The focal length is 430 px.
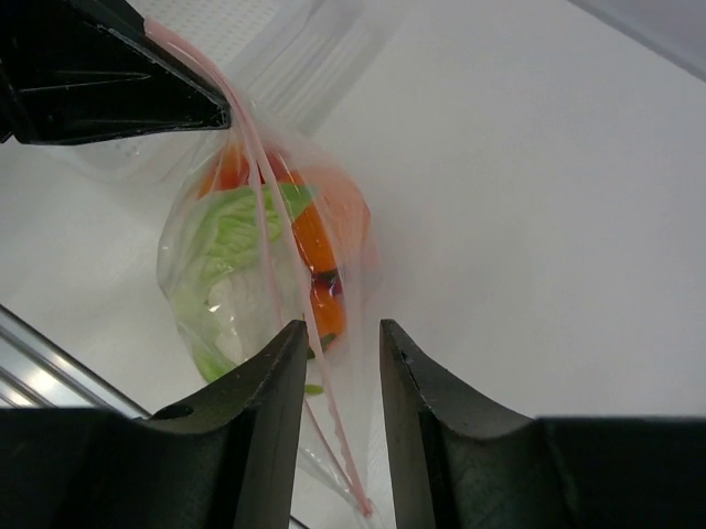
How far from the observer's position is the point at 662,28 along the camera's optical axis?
546 mm

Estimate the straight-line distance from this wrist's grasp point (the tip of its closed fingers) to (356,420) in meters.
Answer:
0.315

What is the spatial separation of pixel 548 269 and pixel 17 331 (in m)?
0.563

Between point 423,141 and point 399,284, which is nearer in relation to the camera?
point 399,284

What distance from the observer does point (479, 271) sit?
47.5 centimetres

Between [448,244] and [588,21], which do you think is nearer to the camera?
[448,244]

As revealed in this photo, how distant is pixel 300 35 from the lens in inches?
20.53

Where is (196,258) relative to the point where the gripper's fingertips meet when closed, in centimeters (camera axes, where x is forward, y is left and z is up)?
(7.6, 7.8, 2.5)

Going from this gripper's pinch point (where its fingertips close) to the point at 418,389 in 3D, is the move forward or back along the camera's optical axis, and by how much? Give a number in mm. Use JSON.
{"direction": "back", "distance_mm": 61}

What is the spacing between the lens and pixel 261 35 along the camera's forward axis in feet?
1.317

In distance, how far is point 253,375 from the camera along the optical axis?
95 mm

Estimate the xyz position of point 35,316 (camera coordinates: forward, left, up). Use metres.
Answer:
(0.434, 0.322, -0.049)

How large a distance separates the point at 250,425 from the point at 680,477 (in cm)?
5.6

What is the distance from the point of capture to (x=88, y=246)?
452 mm

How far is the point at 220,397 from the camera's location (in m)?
0.083

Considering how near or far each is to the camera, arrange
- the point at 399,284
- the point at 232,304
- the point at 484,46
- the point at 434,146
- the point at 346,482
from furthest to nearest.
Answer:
1. the point at 484,46
2. the point at 434,146
3. the point at 399,284
4. the point at 346,482
5. the point at 232,304

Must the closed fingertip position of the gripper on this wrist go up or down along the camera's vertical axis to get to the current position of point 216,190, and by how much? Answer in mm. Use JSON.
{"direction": "up", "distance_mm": 61}

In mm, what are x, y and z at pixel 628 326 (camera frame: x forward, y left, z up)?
(473, -305, -65)

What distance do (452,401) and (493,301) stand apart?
16.09 inches

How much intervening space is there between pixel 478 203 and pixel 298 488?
1.171 ft

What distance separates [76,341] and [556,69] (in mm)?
633

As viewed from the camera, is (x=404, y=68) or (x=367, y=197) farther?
(x=404, y=68)

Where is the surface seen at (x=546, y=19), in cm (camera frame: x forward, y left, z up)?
(55.2, -25.0, 32.2)

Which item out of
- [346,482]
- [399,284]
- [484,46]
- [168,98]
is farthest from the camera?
[484,46]

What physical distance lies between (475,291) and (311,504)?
0.897 feet

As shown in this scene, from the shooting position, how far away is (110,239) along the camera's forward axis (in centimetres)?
45.5

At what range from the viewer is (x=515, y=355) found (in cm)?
45.8
